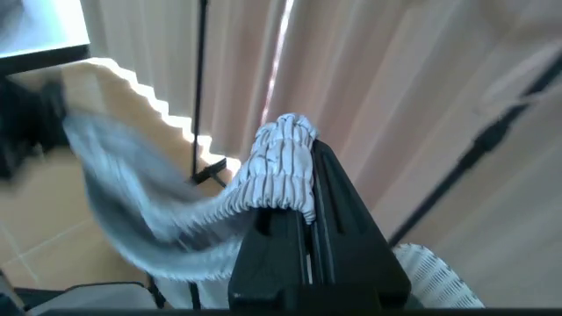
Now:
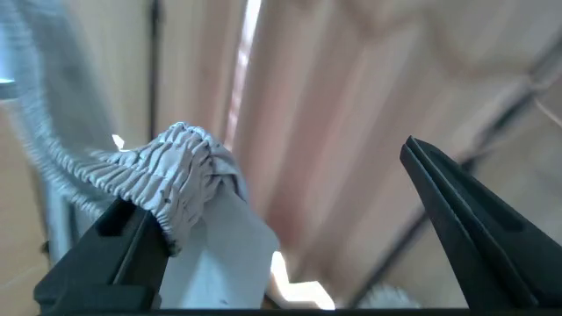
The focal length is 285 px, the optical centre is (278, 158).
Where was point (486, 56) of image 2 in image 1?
[536, 17]
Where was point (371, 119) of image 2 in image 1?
[409, 84]
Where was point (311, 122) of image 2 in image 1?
[349, 86]
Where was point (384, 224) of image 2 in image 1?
[415, 187]
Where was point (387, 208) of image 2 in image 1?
[420, 171]
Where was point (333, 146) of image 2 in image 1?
[369, 110]
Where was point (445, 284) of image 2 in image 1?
[472, 246]
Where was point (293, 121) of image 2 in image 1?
[331, 86]
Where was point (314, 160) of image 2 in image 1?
[350, 124]
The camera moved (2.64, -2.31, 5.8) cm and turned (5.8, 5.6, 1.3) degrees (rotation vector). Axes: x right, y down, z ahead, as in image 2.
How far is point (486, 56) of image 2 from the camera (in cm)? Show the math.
Match in image 1: (536, 17)
Lens distortion: small
Without the rotation = (536, 17) rotated by (-5.8, -5.6, -1.3) degrees = (478, 55)
Disparity in x = 478 - 486 = -8 px, too small to triangulate
Depth by eye ~ 50.4 cm
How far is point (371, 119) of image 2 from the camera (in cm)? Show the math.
Match in image 1: (409, 84)
Lens distortion: small
Without the rotation = (409, 84) rotated by (-5.8, -5.6, -1.3) degrees = (373, 114)
Disparity in y = 114 - 119 = -5 px, too small to triangulate
Depth by eye ~ 68.9 cm
